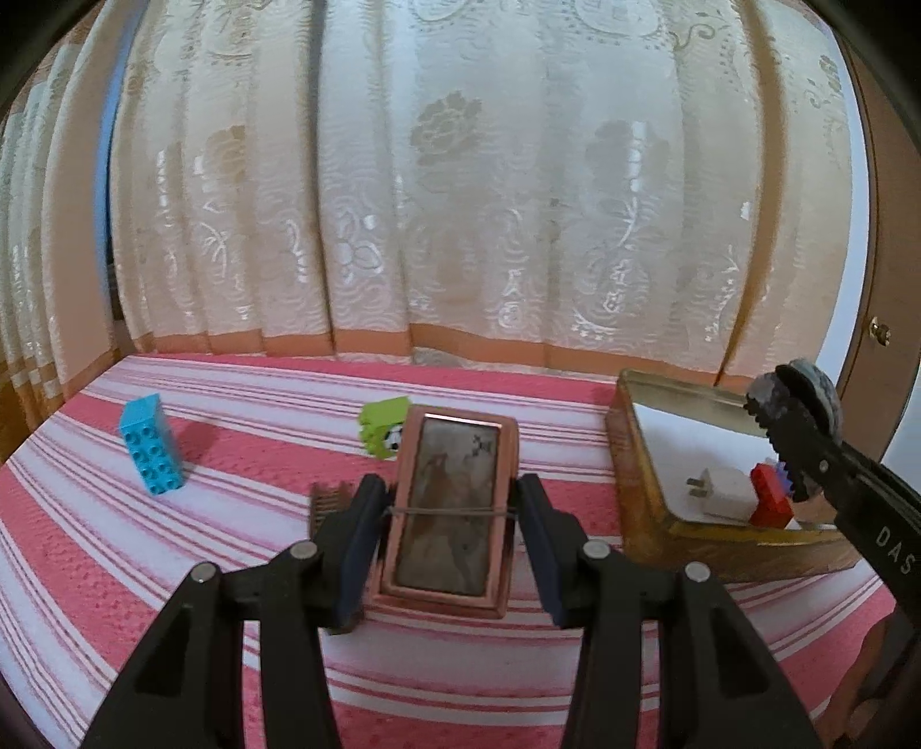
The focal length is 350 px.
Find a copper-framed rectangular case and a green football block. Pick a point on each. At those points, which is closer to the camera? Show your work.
Copper-framed rectangular case: at (448, 507), depth ≈ 10.5 cm
Green football block: at (380, 430), depth ≈ 24.6 cm
Depths: 10.5 < 24.6
Answer: copper-framed rectangular case
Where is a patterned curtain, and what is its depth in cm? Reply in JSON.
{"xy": [460, 201], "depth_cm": 31.6}
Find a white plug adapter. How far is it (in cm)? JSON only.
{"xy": [722, 490], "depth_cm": 19.4}
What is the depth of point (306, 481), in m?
0.229
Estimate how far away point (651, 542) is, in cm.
15.9
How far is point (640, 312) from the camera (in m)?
0.352
